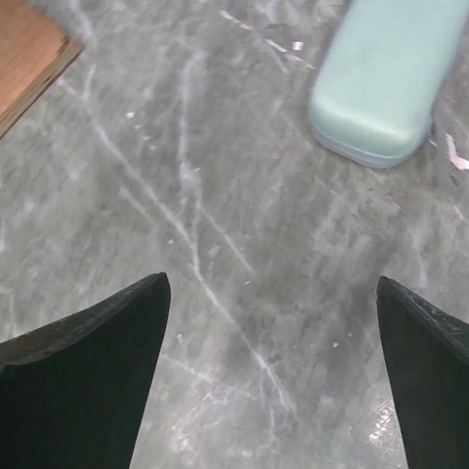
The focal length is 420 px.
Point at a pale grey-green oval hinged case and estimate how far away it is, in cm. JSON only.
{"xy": [389, 59], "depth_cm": 24.7}
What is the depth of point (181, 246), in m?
0.279
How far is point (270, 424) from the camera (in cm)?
26.0
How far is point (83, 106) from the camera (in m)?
0.296
